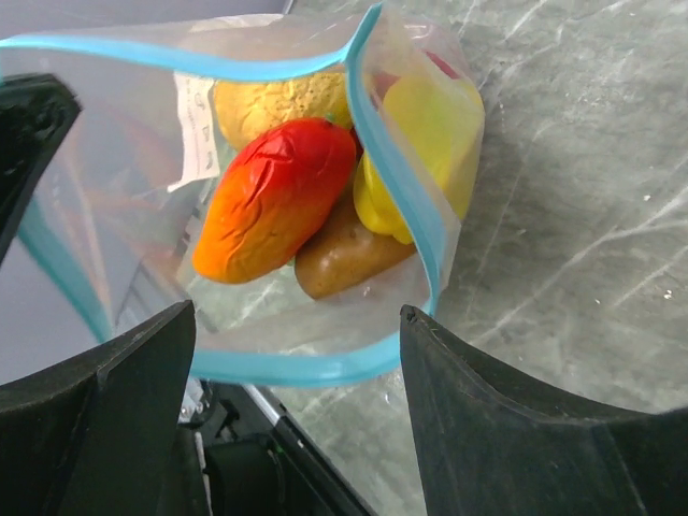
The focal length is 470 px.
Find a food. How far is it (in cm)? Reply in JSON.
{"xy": [283, 183], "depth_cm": 20.6}
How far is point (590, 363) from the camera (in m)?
0.239
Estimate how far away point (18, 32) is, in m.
0.381
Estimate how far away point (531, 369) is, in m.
0.257
